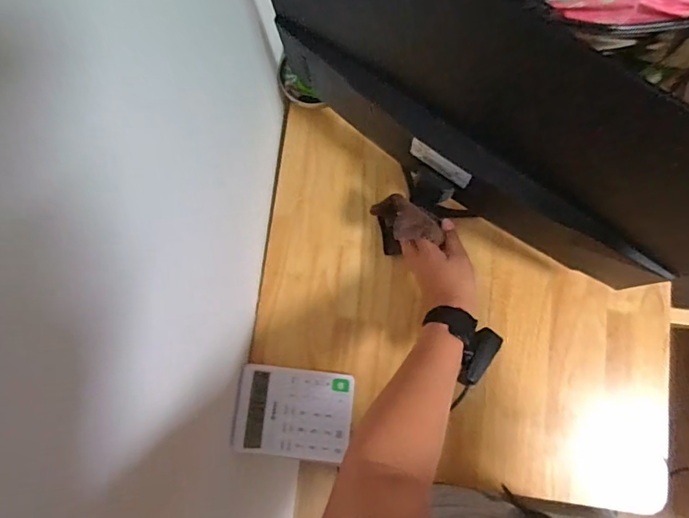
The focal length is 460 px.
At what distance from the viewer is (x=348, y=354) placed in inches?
27.06

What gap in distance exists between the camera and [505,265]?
2.266 feet

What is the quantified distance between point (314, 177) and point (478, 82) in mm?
318

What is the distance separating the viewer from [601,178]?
1.542 ft

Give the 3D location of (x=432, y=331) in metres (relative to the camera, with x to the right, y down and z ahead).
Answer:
(0.098, 0.080, 0.507)

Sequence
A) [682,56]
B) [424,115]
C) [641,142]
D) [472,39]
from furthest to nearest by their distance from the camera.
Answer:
[682,56] > [424,115] > [472,39] > [641,142]

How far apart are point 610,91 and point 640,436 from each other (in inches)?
18.67

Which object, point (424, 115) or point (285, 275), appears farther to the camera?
point (285, 275)

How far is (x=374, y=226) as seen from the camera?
704mm

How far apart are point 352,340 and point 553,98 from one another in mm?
415

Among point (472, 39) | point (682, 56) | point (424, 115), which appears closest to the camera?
point (472, 39)

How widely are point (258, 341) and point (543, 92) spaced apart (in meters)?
0.50

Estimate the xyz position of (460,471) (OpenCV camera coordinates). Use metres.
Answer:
(0.163, 0.297, 0.642)

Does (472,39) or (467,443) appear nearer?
(472,39)

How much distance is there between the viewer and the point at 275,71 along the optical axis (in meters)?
0.70

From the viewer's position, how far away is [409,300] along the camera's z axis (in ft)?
2.24

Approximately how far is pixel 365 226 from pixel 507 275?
22.6 cm

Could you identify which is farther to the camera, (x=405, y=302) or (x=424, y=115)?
(x=405, y=302)

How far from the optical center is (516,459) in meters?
0.64

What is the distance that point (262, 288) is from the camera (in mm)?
705

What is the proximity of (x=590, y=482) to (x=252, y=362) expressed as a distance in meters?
0.50

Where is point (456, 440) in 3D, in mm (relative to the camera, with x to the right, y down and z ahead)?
(158, 257, 650)

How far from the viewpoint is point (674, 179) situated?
0.42 meters
